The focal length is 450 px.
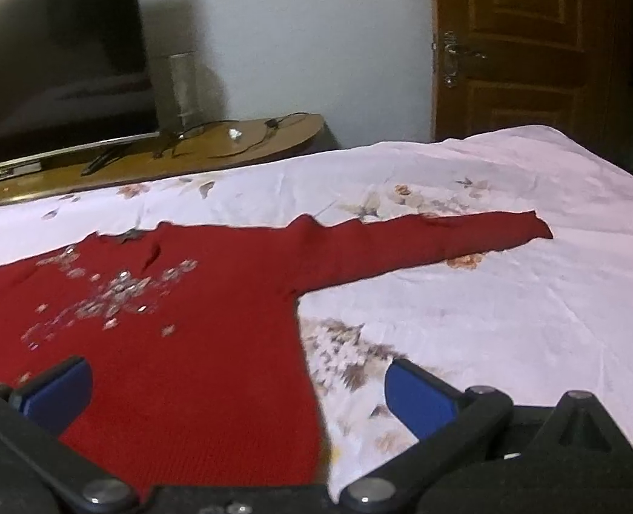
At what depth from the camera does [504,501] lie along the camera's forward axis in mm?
54

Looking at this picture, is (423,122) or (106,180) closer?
(106,180)

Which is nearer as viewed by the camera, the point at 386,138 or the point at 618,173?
the point at 618,173

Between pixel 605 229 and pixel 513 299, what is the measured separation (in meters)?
0.264

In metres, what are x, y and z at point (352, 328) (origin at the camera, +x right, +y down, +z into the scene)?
(0.039, 0.075, 0.471)

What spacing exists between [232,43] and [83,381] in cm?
144.9

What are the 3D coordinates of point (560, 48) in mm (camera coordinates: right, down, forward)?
(950, -762, 1382)

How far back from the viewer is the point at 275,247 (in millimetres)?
587

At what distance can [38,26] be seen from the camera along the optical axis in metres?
0.942

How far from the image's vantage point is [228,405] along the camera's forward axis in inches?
14.43

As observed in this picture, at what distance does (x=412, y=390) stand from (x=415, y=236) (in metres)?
0.516

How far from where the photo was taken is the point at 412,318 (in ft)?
1.578

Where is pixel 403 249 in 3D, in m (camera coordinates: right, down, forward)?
(0.116, -0.010, 0.593)

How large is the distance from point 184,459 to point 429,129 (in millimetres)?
1570

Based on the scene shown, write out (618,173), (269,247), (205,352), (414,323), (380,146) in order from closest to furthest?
(205,352) → (414,323) → (269,247) → (618,173) → (380,146)

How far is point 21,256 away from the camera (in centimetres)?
60.7

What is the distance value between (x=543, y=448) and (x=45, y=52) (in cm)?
134.7

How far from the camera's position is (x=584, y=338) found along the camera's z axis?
429 mm

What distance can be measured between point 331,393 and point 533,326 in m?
0.239

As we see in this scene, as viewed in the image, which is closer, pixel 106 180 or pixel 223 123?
pixel 106 180

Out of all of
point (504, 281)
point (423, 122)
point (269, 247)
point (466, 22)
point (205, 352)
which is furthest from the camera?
point (423, 122)

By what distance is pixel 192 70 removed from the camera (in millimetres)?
1259

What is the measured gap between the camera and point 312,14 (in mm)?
1353
